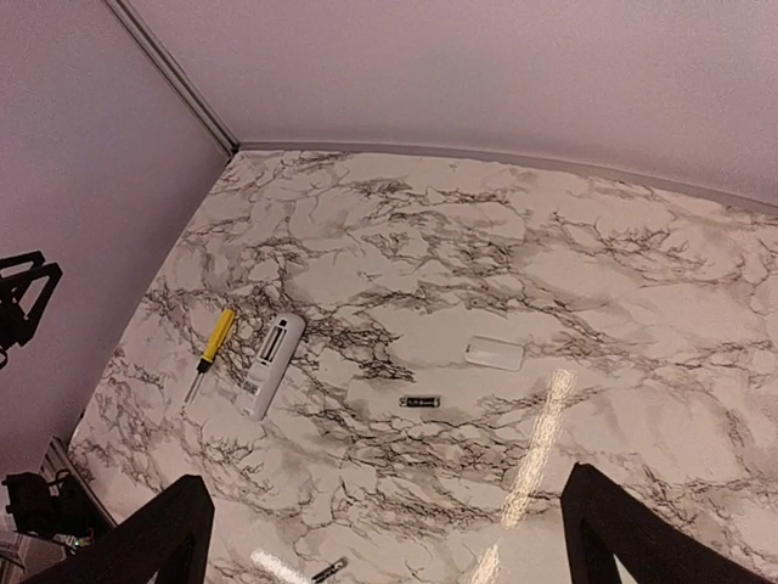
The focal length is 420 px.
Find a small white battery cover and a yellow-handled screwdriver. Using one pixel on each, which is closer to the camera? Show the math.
Small white battery cover: at (484, 352), depth ≈ 42.6 cm
Yellow-handled screwdriver: at (227, 316), depth ≈ 57.3 cm
Compare the depths: 42.6 < 57.3
Closer: small white battery cover
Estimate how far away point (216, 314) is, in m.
0.601
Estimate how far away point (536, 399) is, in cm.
38.7
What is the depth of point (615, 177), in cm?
47.3
